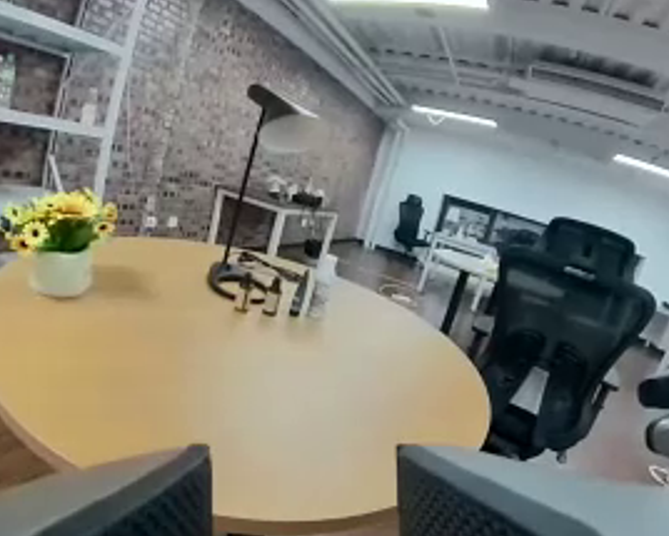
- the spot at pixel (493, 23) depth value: 8.9 ft.
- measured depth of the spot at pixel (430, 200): 19.1 ft.
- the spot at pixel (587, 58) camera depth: 10.2 ft.
